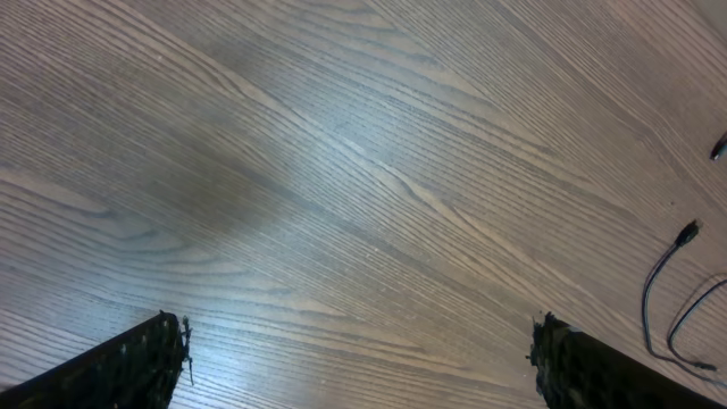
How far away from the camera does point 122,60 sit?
0.311m

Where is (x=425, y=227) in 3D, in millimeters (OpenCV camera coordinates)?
(68, 25, 414)

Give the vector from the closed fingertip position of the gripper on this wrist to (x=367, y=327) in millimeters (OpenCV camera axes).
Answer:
(4, 105, 322)

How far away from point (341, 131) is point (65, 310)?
0.305 meters

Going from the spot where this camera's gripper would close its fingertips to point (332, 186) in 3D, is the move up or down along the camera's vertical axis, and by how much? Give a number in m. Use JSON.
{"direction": "up", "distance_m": 0.053}

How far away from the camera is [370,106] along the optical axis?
0.374 metres

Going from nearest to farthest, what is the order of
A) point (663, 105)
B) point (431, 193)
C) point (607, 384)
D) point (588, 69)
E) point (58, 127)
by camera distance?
point (607, 384)
point (58, 127)
point (431, 193)
point (588, 69)
point (663, 105)

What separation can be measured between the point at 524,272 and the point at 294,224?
0.956ft

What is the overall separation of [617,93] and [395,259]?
0.344 metres

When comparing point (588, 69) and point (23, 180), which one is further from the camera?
point (588, 69)

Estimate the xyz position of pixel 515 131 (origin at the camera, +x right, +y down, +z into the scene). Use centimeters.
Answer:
(17.3, -8.5, 42.3)

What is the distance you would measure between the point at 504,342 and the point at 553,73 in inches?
13.20

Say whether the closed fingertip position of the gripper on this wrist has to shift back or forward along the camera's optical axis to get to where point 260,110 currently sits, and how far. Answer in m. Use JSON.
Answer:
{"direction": "forward", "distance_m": 0.253}

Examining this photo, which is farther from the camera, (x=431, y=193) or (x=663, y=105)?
(x=663, y=105)

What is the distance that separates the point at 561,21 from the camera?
415 mm

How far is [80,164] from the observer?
0.317 m

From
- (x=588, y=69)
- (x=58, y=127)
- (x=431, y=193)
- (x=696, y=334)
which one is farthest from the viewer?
(x=696, y=334)

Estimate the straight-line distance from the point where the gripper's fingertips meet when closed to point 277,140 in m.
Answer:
0.291

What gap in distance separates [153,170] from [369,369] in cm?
31.2

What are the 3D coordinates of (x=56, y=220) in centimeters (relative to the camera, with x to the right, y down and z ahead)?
(-27.0, 1.4, 31.9)

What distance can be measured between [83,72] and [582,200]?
547 mm

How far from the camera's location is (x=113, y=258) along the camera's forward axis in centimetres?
33.7

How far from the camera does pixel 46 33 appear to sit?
0.295m

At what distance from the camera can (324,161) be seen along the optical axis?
1.220ft

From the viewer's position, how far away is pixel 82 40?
302 mm

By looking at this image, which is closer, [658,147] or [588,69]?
[588,69]

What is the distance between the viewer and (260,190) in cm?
36.0
